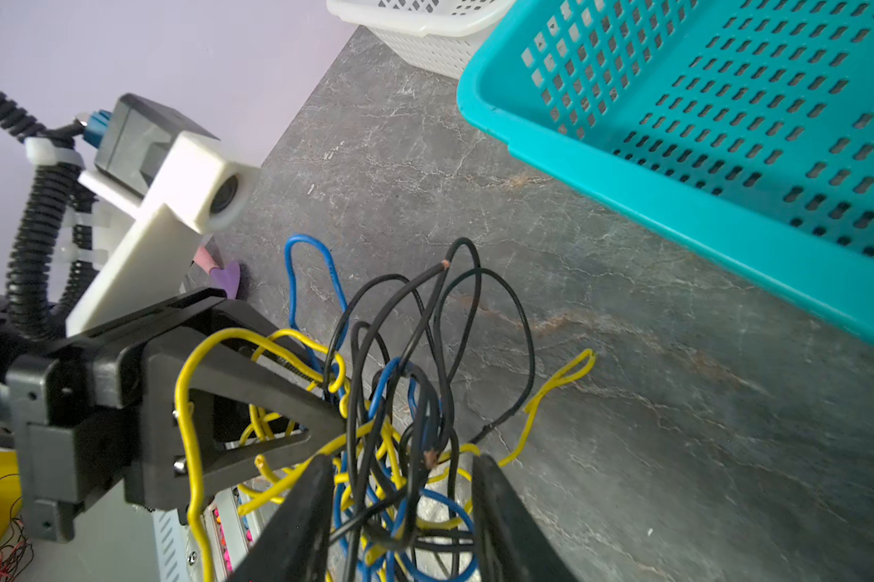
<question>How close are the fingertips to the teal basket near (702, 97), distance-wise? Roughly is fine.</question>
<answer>about 0.28m</answer>
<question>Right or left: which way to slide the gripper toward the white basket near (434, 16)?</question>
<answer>right</answer>
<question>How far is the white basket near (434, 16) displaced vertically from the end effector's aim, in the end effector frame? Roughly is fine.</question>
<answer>up 0.13m</answer>
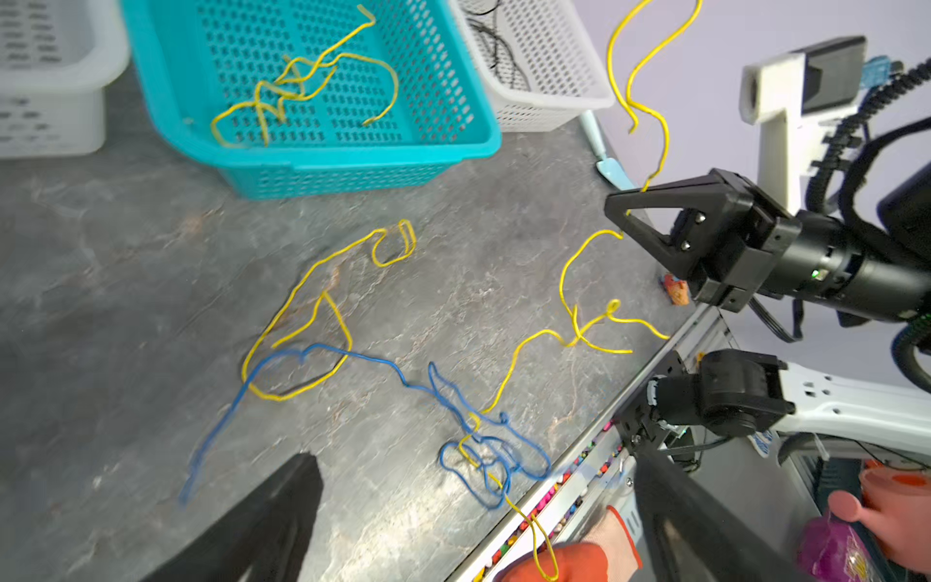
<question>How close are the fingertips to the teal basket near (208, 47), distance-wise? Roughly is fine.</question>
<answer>about 0.42m</answer>
